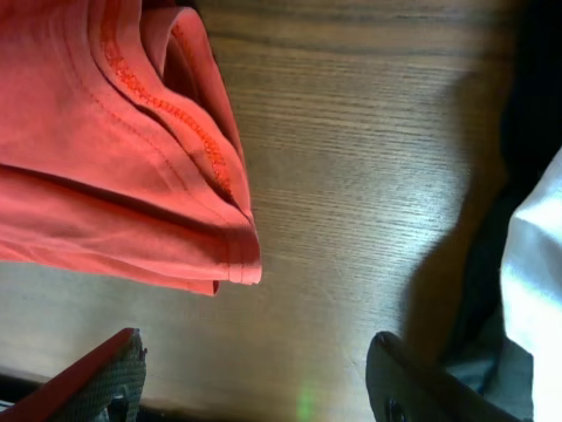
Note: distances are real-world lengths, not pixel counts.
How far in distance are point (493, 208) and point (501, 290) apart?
38 mm

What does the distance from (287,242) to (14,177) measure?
0.428ft

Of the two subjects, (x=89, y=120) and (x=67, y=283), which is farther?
(x=67, y=283)

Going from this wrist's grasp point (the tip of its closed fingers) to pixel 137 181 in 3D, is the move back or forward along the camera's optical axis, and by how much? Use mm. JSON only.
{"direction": "forward", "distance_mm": 58}

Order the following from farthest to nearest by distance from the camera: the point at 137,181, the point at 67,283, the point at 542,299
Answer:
the point at 67,283, the point at 137,181, the point at 542,299

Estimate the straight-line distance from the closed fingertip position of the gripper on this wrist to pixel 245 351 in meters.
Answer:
0.174

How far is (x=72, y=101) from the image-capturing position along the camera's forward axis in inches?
5.24

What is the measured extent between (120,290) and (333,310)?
137 millimetres

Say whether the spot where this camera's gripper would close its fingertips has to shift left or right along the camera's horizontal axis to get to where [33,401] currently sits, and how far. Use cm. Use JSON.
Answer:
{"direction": "left", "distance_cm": 3.2}

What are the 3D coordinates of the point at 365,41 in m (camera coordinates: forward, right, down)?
(0.136, 0.030, -0.060)

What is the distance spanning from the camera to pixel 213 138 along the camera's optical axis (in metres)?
0.143

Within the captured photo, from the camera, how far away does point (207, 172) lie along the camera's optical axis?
150mm

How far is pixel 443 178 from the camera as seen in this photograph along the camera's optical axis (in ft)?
0.529

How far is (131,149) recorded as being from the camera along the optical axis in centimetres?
14.4

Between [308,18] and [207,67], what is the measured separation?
39 mm

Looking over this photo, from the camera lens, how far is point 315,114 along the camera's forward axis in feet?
0.504

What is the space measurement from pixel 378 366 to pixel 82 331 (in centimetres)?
26.2

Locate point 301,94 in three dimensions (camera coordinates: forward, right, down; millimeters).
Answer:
(150, 8, -46)

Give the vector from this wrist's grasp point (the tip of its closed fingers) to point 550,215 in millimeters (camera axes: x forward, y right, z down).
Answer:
(21, 85, -33)

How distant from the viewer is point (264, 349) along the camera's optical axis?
0.252 meters

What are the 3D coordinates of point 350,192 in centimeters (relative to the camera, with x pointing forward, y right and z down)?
(17.2, 3.1, -0.8)

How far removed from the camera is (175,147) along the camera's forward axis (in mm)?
142

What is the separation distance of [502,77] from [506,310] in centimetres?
7.9

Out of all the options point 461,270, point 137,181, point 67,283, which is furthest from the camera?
point 67,283

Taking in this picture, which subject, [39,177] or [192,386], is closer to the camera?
[39,177]

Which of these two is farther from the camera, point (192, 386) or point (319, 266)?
point (192, 386)

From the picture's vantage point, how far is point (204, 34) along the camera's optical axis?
0.447ft
